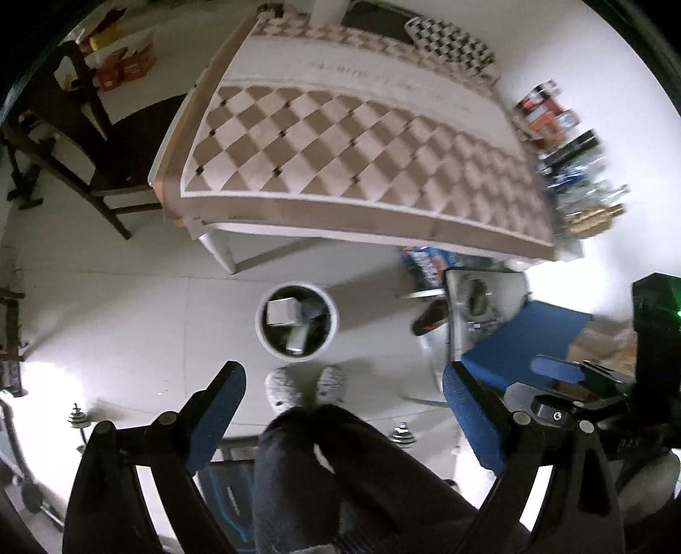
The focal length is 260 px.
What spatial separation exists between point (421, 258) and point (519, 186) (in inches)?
23.66

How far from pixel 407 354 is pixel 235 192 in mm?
1035

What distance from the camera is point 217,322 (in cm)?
95.5

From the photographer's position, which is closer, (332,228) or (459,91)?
(332,228)

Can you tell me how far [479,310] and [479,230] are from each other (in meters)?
0.394

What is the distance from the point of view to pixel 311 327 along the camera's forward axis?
88.0 centimetres

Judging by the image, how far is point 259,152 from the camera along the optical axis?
13.57 inches

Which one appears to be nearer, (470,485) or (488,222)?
(488,222)

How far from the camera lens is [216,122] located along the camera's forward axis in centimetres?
33.4

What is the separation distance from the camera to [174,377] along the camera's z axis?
0.861 metres

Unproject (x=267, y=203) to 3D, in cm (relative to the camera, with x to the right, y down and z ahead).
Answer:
(-10.8, -12.5, 35.5)

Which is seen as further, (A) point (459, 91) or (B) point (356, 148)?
(A) point (459, 91)

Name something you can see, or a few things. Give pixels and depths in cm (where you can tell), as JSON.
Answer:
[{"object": "bench", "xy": [362, 141], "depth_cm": 39.8}, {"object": "longer pale carton", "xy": [298, 341], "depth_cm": 78.4}, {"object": "shelf goods", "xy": [570, 171]}, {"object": "blue printed carton", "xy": [426, 260], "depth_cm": 106.5}]

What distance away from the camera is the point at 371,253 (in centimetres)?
118.8

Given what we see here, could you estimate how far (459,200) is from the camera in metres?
0.432

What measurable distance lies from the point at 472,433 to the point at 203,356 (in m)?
1.053

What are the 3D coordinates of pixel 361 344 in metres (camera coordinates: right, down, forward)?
(0.083, 0.239, 1.100)

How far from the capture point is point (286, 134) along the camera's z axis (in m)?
0.363
